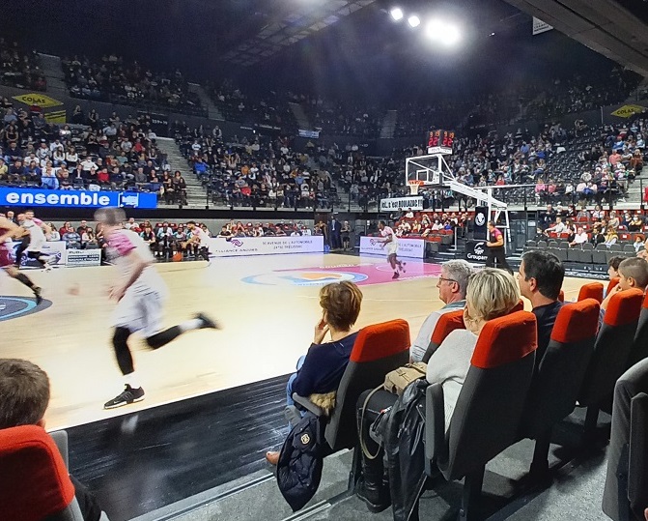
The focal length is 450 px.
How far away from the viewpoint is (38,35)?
741 inches

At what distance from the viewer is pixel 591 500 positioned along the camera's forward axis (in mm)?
2053

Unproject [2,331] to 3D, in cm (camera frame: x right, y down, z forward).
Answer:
(-402, 88, 567)

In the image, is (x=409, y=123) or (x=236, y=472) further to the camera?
(x=409, y=123)

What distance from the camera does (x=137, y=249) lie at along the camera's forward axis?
11.0ft

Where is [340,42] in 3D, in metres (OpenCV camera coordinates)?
(0.83, -11.00, 22.86)

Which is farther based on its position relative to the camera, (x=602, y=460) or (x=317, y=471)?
(x=602, y=460)

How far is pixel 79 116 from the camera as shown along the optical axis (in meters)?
17.8

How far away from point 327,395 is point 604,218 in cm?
1484

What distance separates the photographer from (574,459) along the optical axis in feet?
7.99

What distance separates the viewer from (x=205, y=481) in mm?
2338

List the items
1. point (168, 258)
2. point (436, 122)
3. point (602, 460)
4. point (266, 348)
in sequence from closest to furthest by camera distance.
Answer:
point (602, 460)
point (266, 348)
point (168, 258)
point (436, 122)

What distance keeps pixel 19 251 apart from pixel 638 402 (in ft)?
32.1

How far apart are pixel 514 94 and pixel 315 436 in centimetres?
2491

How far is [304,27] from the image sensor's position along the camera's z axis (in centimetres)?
1995

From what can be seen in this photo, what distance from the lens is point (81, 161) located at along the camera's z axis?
15516mm

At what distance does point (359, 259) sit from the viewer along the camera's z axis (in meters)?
16.3

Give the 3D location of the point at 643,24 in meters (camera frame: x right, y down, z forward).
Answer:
(3.24, -2.39, 4.60)

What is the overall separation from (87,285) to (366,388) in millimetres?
8886

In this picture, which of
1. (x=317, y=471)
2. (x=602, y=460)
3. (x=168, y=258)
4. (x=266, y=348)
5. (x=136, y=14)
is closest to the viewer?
(x=317, y=471)

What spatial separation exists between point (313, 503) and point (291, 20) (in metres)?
20.7

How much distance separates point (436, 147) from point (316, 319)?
1214 centimetres

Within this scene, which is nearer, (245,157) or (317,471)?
(317,471)
